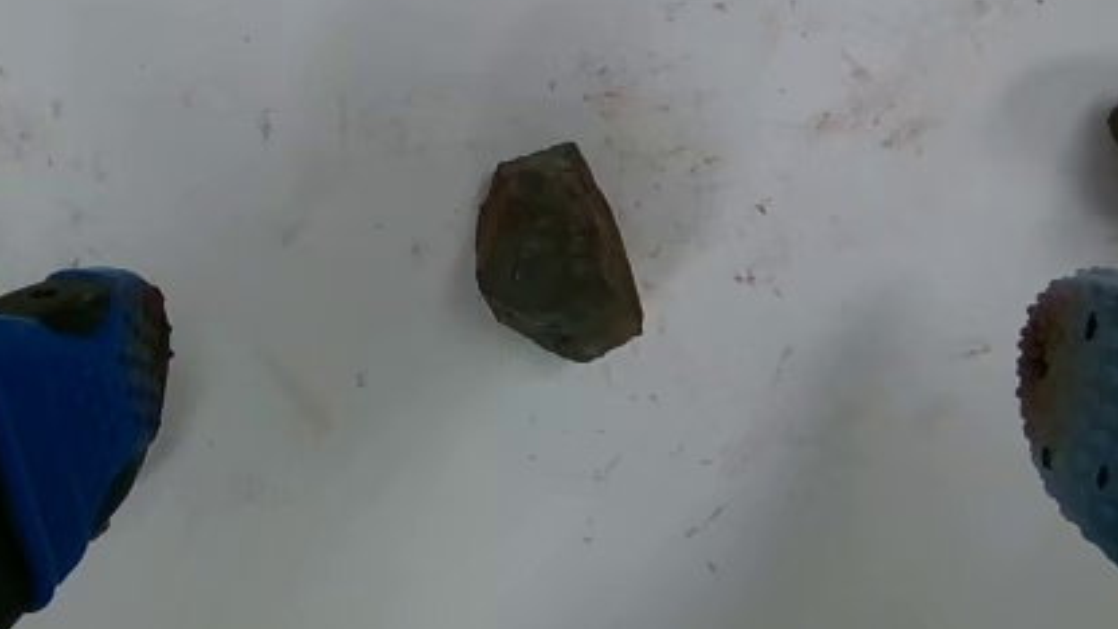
Query: how long is the brown mineral at 554,272
Answer in cm. Round it. Answer in a sentence.
Result: Measured end to end, the brown mineral at 554,272 is approximately 3 centimetres.
Query: I'm about to grab the brown mineral at 554,272. How wide is it? Answer in cm. Round it. Answer in a sentence.
Result: The brown mineral at 554,272 has a width of 2 centimetres.
Query: What's the z-distance of the brown mineral at 554,272 from the camera? Answer in cm. Round it. Answer in a sentence.
Result: The brown mineral at 554,272 sits 13 centimetres from the camera.
